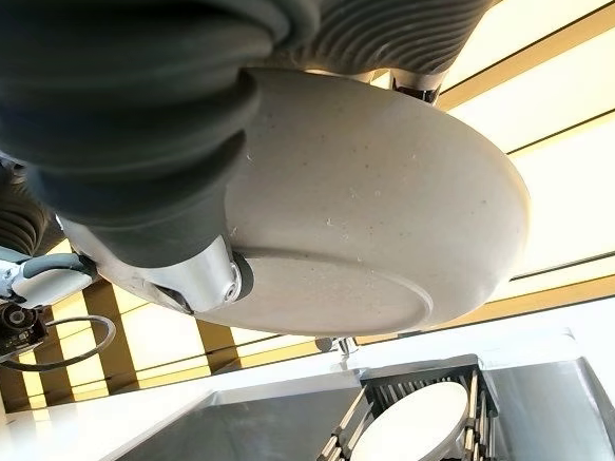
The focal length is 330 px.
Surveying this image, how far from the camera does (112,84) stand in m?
0.05

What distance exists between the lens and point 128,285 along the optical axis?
15.0 centimetres

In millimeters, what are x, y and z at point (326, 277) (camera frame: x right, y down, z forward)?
(9, 23, 162)

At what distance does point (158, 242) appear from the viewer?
0.259ft

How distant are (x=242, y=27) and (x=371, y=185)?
0.223ft

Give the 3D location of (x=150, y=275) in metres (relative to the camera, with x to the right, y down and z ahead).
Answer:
(-0.046, 0.013, 0.095)

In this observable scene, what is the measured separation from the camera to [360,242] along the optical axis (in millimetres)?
117

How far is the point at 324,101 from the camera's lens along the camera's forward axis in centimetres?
10.2

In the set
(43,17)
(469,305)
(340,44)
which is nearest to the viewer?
(43,17)

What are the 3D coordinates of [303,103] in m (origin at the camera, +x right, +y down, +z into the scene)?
(-0.001, -0.037, 0.101)

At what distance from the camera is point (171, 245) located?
0.08 metres

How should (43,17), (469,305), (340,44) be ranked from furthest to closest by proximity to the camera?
(469,305)
(340,44)
(43,17)

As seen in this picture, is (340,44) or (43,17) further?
(340,44)

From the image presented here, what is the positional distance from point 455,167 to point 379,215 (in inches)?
1.16

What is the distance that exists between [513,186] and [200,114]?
11.8 centimetres

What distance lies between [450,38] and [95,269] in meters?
0.15

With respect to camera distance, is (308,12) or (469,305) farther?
(469,305)

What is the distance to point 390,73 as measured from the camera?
107mm

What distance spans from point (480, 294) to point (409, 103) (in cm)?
9.7

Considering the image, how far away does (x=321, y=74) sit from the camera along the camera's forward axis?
100mm

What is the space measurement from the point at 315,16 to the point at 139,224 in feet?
0.17

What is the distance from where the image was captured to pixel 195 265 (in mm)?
96

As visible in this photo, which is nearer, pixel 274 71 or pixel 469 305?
pixel 274 71
